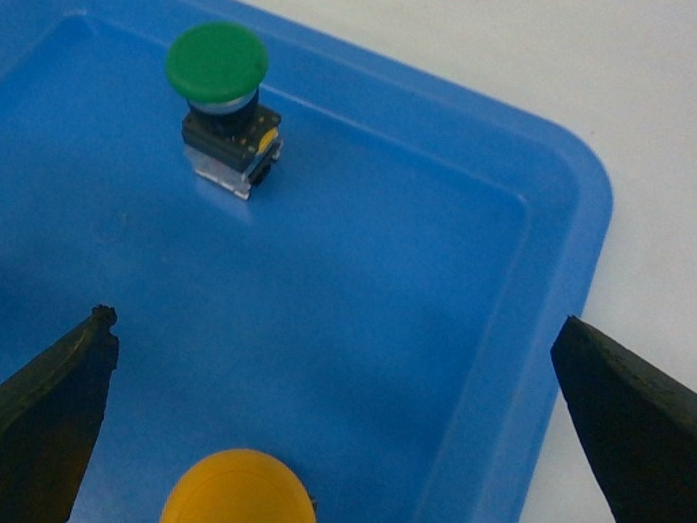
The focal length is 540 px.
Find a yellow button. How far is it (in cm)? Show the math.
Pixel: (237, 491)
Edges: (175, 485), (304, 485)
Size in pixels = 304 - 175 = 129 px
Real size ≈ 3.3 cm
Distance from the camera = focal length · real size / size in pixels = 540 · 3.3 / 129 = 13.8 cm
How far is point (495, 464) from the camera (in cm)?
17.6
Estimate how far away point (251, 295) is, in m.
0.23
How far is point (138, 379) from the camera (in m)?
0.22
